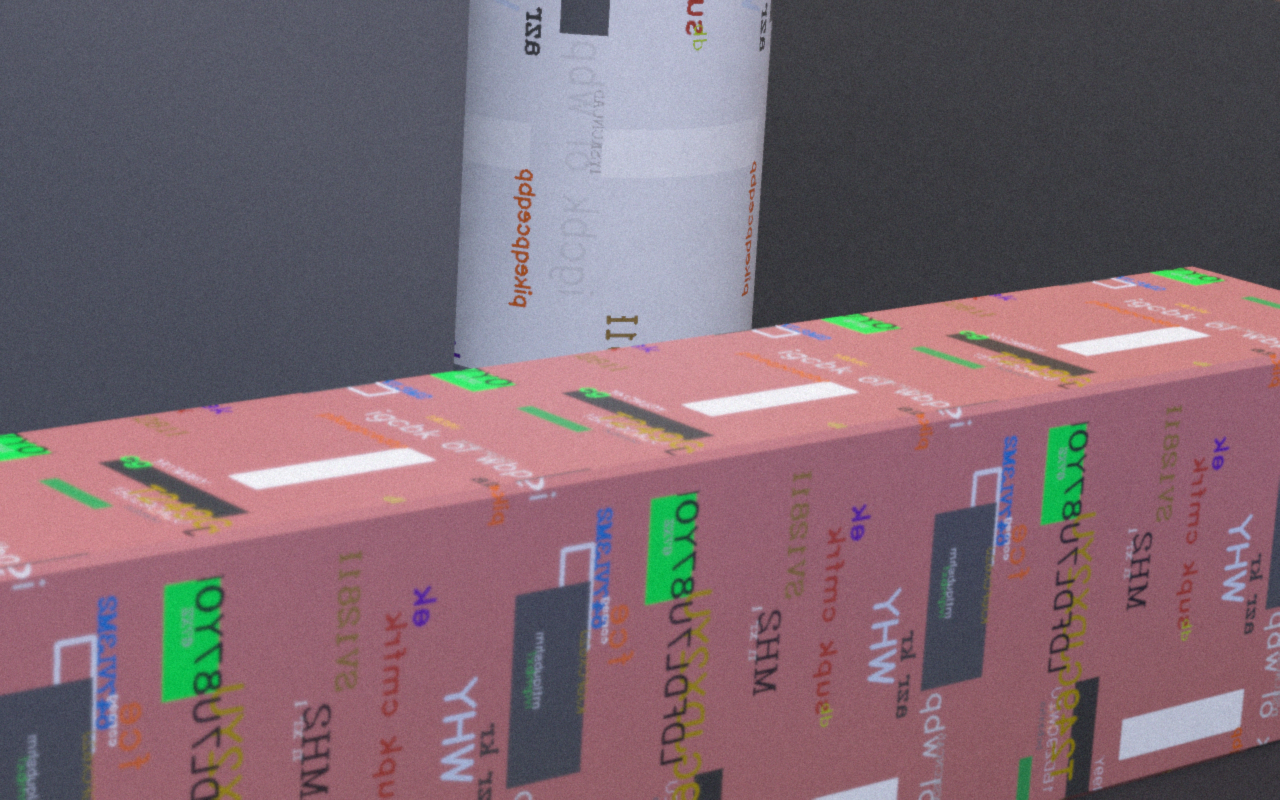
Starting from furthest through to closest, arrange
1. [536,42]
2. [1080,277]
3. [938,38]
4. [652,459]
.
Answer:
[938,38] > [1080,277] > [536,42] > [652,459]

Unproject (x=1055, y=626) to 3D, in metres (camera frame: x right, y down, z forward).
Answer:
(0.044, 0.024, 0.369)

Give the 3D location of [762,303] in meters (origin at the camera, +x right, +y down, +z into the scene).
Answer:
(0.021, -0.016, 0.597)

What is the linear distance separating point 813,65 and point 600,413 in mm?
508

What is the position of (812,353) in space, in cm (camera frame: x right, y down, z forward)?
(1.8, -0.5, 37.1)

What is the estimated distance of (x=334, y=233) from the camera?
1.552 ft

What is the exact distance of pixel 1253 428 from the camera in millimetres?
382

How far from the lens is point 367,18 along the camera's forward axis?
0.466m

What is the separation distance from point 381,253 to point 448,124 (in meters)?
0.020

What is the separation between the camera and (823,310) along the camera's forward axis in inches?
23.40

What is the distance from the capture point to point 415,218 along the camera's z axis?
1.559 ft

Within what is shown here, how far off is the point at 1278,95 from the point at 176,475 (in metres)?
0.565

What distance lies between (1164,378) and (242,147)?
0.148m

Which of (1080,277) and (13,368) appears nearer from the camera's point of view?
(13,368)

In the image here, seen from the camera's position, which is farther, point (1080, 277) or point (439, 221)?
point (1080, 277)

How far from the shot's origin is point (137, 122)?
0.463m

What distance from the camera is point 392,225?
475 millimetres

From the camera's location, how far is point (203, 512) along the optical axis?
0.303 metres

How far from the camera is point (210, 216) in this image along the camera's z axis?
468 millimetres

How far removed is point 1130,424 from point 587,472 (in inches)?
2.87

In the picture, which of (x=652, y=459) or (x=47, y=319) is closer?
(x=652, y=459)

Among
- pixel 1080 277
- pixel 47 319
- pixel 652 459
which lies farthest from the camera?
pixel 1080 277

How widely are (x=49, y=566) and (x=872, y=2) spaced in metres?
0.682
